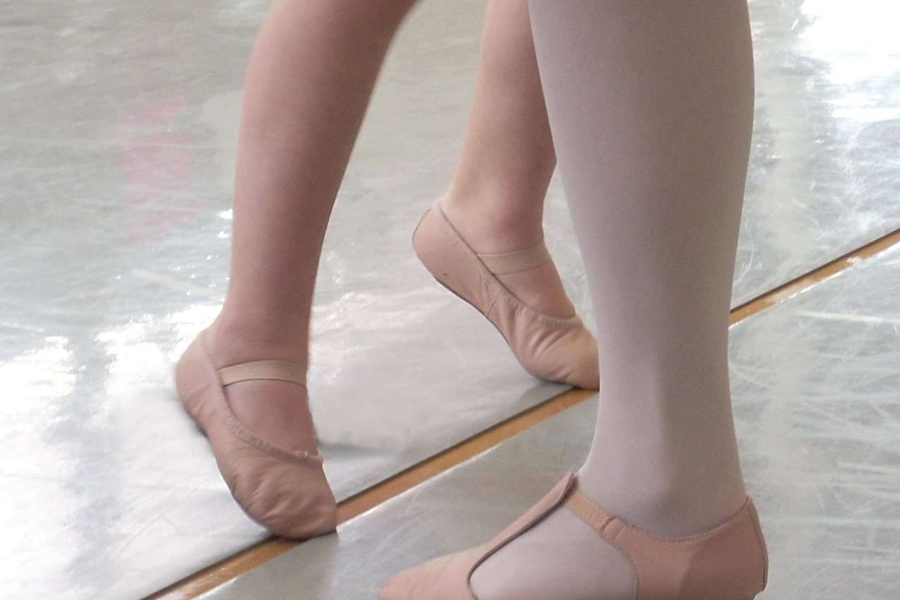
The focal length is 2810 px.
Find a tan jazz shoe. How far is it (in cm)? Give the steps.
Pixel: (656, 570)
Edges: (382, 591), (766, 561)
Span in the image = √((766 − 382)² + (591 − 561)²) = 385 px
Actual span ≈ 24.0 cm
Distance from the camera = focal length × actual span / span in the image = 2810 × 24.0 / 385 = 175.2 cm
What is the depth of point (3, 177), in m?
2.496
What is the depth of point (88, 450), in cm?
200.2
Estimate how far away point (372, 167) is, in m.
2.522
